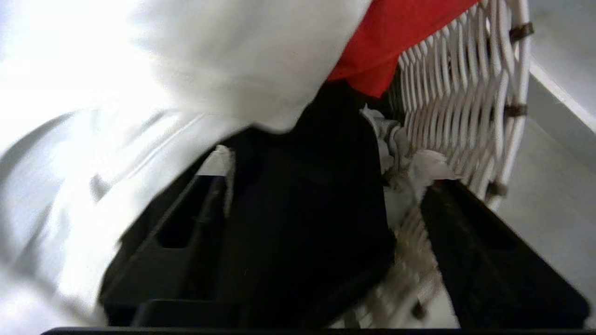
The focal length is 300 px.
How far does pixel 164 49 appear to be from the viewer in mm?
101

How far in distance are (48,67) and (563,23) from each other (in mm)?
458

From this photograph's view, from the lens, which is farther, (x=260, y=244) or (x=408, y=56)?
(x=408, y=56)

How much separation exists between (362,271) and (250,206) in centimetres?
6.9

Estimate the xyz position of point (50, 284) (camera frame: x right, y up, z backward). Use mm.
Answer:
(-124, -58, -149)

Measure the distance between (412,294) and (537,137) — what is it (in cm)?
50.5

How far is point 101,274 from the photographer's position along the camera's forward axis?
0.154m

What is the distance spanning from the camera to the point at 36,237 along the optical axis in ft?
0.460

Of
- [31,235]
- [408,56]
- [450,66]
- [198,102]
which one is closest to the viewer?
[198,102]

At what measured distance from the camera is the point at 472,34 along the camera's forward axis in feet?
0.520

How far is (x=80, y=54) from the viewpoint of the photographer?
0.101 m

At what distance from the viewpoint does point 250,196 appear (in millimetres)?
143

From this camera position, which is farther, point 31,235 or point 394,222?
point 394,222

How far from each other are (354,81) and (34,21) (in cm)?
14.8

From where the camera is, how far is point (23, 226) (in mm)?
136

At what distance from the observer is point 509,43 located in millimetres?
145

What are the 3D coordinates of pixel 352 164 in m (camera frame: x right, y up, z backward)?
(0.029, 0.001, -0.165)
